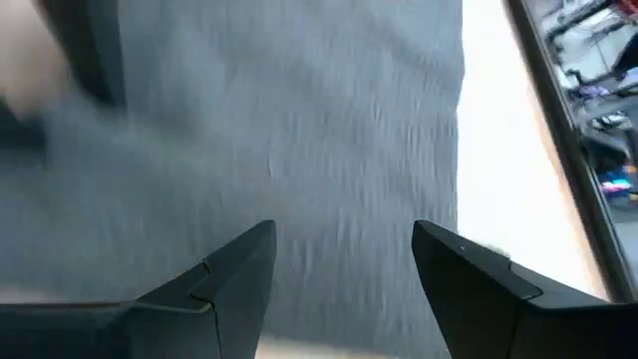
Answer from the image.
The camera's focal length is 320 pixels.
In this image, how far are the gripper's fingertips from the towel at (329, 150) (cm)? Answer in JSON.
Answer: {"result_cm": 9.5}
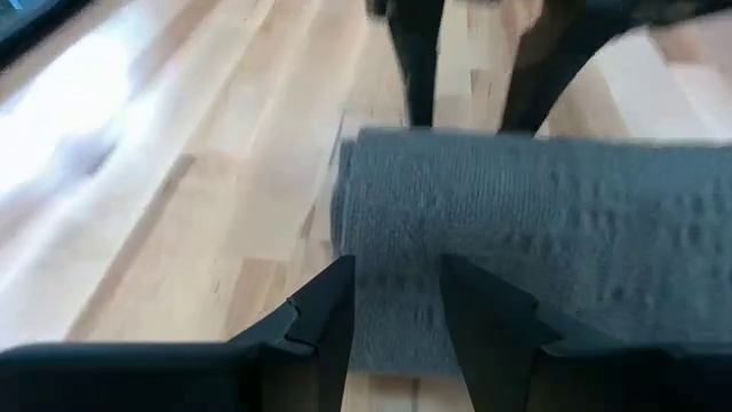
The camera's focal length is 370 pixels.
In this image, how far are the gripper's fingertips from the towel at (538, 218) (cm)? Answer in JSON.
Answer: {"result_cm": 4.0}
